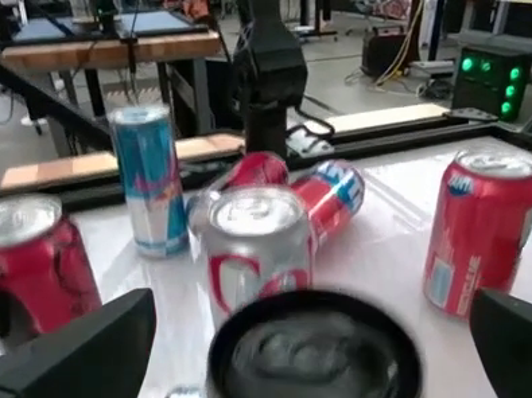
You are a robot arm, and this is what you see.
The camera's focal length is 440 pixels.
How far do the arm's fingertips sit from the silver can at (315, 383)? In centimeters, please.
1.7 cm from the fingertips.
